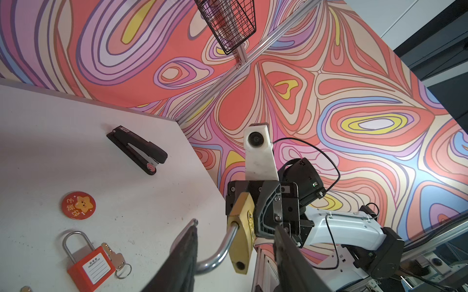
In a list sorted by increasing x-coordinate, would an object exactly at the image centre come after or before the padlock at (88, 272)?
after
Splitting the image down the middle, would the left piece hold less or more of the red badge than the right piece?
more
